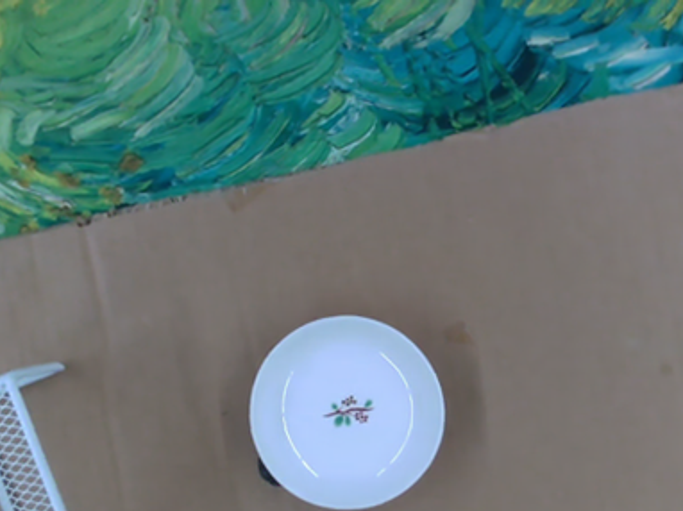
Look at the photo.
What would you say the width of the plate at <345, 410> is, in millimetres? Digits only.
103

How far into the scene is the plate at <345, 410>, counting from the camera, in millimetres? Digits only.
434

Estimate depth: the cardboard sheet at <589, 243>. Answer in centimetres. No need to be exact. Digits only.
43

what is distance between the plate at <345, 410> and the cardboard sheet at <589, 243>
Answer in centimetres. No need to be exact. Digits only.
16

